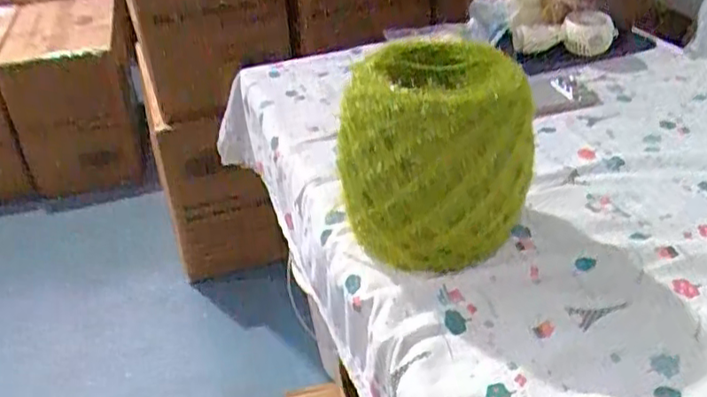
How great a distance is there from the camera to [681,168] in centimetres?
68.1

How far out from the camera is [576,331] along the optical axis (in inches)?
19.74

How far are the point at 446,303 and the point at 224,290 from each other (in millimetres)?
1352

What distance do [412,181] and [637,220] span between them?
249mm

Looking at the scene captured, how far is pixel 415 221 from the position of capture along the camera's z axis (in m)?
0.517

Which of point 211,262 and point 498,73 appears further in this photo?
point 211,262

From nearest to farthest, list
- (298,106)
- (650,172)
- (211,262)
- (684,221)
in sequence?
(684,221), (650,172), (298,106), (211,262)

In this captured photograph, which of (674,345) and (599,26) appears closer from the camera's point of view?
(674,345)

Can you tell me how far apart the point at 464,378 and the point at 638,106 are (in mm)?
483

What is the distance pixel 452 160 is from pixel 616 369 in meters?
0.188

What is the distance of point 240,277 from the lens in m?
1.741

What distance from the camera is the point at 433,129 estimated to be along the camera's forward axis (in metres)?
0.484

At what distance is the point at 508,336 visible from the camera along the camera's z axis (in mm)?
498

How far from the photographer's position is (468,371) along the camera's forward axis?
1.548 feet

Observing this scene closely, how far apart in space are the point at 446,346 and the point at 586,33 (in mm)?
574

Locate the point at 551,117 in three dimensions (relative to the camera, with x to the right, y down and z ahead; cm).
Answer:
(23.2, -9.5, 77.8)

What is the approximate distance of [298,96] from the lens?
86.2cm

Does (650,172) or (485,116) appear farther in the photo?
(650,172)

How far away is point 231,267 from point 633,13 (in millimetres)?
1121

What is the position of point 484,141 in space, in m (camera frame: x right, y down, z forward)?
(0.094, -0.041, 0.480)

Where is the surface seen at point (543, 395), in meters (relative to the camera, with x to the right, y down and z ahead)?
(0.129, 0.134, 0.452)

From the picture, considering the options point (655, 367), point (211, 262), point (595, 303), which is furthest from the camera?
point (211, 262)

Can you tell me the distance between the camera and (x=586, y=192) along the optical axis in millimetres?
653
